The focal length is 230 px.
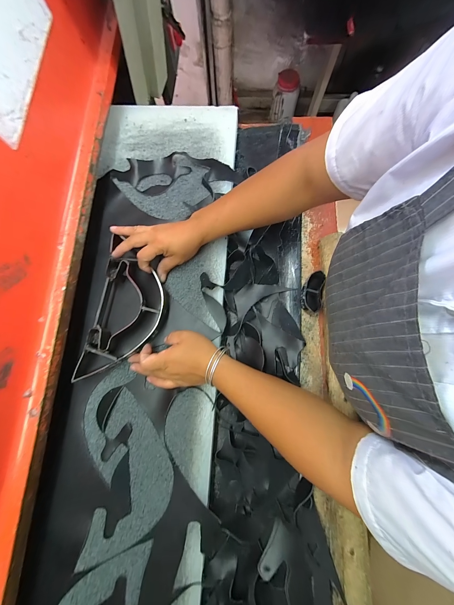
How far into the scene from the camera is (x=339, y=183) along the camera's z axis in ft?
0.976

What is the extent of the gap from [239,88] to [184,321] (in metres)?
1.928

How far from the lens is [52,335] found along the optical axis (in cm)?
35.4

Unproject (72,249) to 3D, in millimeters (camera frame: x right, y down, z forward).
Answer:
(-258, -88, 386)

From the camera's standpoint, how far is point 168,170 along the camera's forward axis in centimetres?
48.4

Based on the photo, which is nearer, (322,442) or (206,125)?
(322,442)

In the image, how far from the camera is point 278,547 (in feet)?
1.161

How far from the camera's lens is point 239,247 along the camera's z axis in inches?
17.98

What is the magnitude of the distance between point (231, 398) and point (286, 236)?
0.321m

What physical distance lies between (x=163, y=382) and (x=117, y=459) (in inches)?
5.63

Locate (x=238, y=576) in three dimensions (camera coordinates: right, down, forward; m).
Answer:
(0.018, 0.422, 0.356)

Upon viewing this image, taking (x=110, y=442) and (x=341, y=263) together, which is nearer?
(x=341, y=263)

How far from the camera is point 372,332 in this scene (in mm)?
205

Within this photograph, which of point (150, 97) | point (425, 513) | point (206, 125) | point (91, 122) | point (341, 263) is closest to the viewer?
point (425, 513)

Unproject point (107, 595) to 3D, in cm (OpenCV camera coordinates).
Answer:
(-17.4, 42.7, 33.6)

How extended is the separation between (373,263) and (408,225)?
4.1 cm

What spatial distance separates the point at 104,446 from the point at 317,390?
0.369 m

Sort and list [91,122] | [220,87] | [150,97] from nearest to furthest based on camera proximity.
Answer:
[91,122]
[150,97]
[220,87]

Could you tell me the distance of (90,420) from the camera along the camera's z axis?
0.390 m

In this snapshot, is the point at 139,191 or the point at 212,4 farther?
the point at 212,4

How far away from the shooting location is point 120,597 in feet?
1.094

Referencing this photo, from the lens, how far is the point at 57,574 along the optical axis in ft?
1.110

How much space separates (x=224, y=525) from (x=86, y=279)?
1.613 ft
